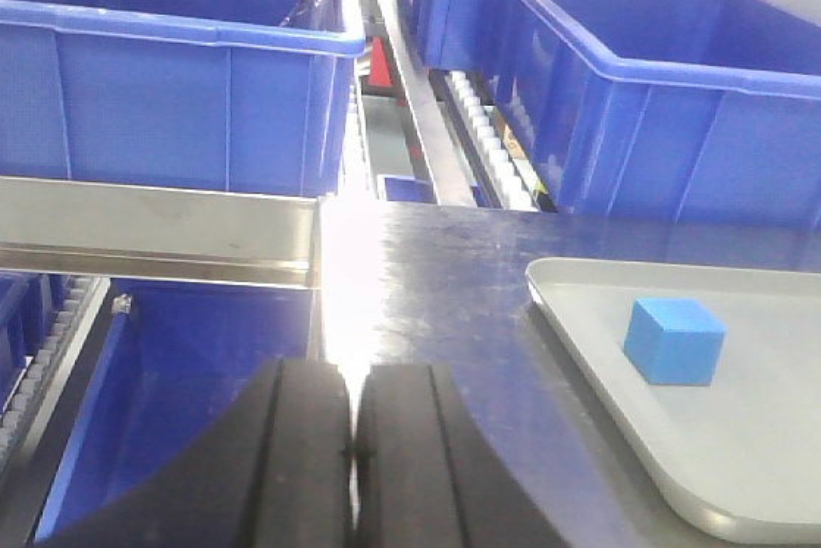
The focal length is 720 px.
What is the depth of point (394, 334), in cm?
42.3
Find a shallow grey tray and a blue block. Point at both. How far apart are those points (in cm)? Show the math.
Shallow grey tray: pixel (730, 448), depth ~ 34.7 cm
Blue block: pixel (674, 337), depth ~ 37.8 cm
Difference across the image ~ 5.0 cm
Depth difference = 37.8 - 34.7 = 3.1 cm
Distance = sqrt(difference across the image**2 + depth difference**2) = sqrt(5.0**2 + 3.1**2) = 5.9 cm
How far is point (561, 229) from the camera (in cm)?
59.9
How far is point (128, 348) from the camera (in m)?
1.104
